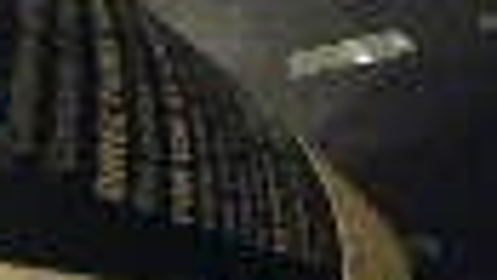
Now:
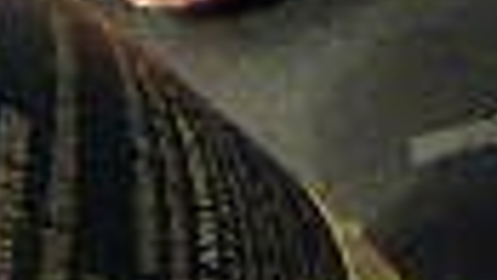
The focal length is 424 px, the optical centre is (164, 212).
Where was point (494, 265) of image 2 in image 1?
[376, 190]
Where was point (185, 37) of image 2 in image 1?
out of view
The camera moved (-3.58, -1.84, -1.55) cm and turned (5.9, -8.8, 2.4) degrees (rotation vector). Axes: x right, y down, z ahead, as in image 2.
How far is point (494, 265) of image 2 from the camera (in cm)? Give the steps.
Same point in image 1: (376, 190)
Lens distortion: too large to triangulate
Depth ≈ 13.9 cm
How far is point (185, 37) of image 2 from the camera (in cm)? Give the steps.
Same point in image 1: out of view, so can't triangulate
Depth ≈ 31.5 cm
